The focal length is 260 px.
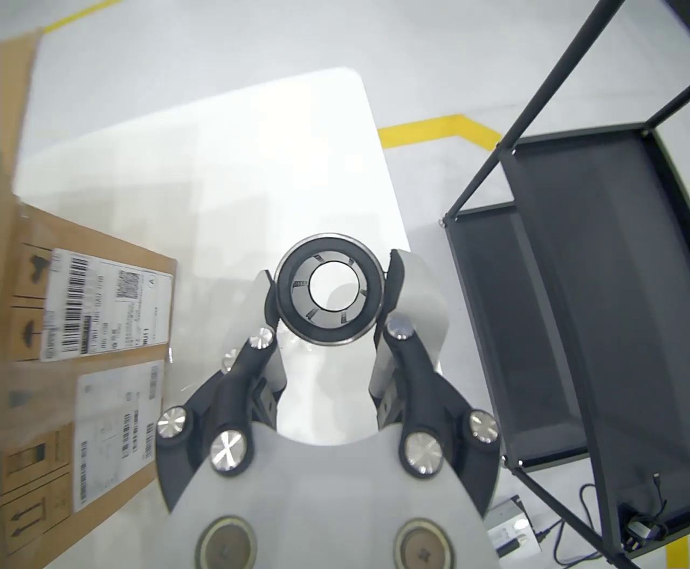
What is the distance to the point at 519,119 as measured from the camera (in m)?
0.428

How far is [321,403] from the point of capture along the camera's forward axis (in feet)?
0.847

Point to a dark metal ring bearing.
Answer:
(330,288)

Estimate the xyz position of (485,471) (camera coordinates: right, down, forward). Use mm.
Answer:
(38, 48, 60)

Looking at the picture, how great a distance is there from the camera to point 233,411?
67mm

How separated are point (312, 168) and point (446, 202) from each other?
75.8 cm

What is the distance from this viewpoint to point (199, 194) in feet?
1.006

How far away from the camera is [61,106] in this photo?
122.7 centimetres

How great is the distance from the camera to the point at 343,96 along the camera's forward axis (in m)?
0.313

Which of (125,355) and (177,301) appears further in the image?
(177,301)

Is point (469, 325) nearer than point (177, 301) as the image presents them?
No

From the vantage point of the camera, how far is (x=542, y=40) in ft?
3.284

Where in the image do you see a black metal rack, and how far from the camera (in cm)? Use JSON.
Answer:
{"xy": [582, 280], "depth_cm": 44.4}

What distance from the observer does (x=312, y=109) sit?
31.3cm

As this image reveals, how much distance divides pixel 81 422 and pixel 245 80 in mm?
1376

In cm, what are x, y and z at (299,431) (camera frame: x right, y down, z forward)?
(-3.4, 15.5, 25.5)

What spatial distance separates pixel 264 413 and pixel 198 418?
0.019 metres

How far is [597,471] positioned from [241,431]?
64.7 cm

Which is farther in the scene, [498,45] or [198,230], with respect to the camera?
[498,45]
